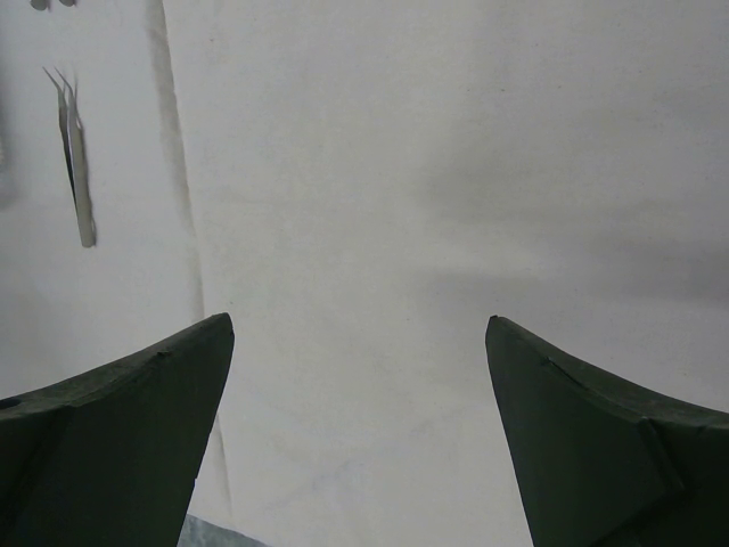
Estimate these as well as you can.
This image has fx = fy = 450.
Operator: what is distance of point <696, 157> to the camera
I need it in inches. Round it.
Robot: 7
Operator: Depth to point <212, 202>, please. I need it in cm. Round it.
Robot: 27
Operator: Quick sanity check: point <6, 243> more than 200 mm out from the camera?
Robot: yes
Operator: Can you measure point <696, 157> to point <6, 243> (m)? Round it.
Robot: 0.48
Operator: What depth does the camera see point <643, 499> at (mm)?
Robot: 63
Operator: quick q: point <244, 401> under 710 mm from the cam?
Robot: yes
